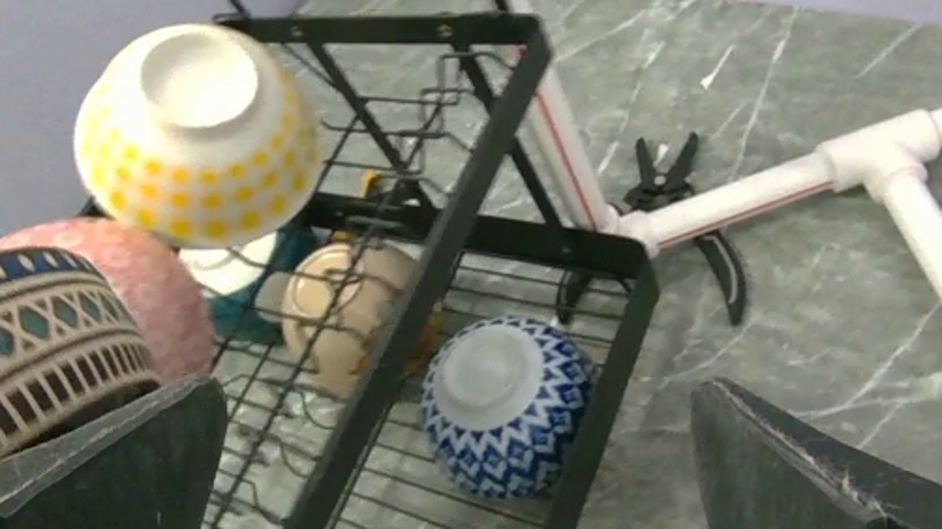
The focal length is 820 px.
Prompt: Give the horizontal offset in the image from the fingertips to the beige bowl @ (364, 291). Give it in centimeters. Round it. Spell it out.
Response: left by eight centimetres

Prompt: Is the tool tip left of the pink flower-patterned bowl @ (154, 286)?
Response: no

Prompt: If the end effector travels 20 centimetres straight along where it's pointed, does it stop short of the pink flower-patterned bowl @ (154, 286)?
Response: no

Prompt: Question for the scene: gripper goes 50 centimetres ahead in its facing direction — is the beige bowl @ (364, 291) still beyond it?
Response: no

